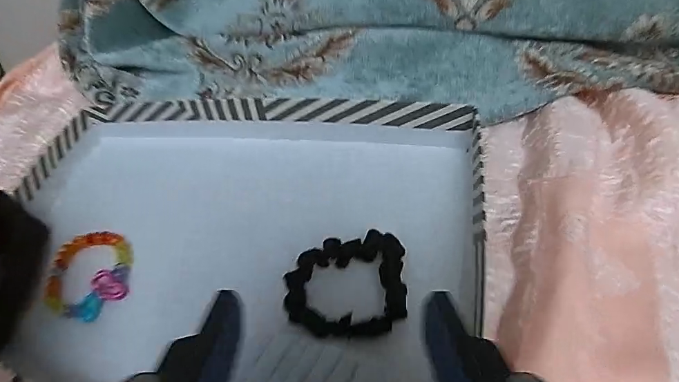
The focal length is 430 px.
A grasp on the black scrunchie requires a jaw opening of about 5.9 cm.
The depth of the pink quilted cover is 20.1 cm.
The camera is separated from the black scrunchie by 22.5 cm.
